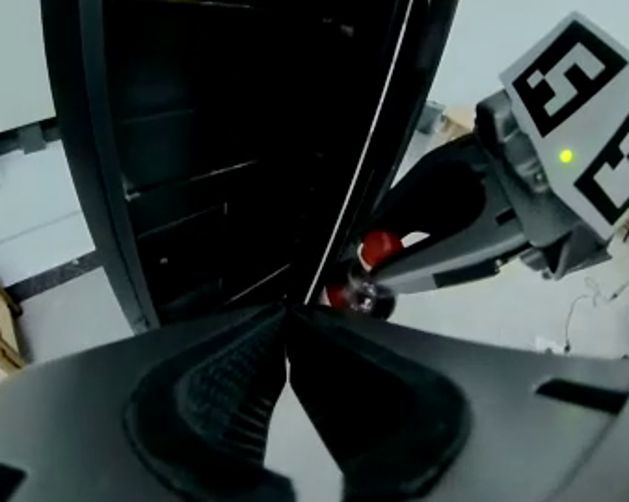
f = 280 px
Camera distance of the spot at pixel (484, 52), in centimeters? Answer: Its depth is about 227.5 cm.
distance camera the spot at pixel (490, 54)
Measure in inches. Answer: It's 88.8 in away.
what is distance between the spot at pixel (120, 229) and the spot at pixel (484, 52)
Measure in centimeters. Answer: approx 350.9 cm
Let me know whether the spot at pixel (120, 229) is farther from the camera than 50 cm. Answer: no
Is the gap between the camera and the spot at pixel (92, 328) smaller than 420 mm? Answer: no
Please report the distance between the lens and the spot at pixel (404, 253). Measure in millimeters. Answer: Estimated at 185 mm.
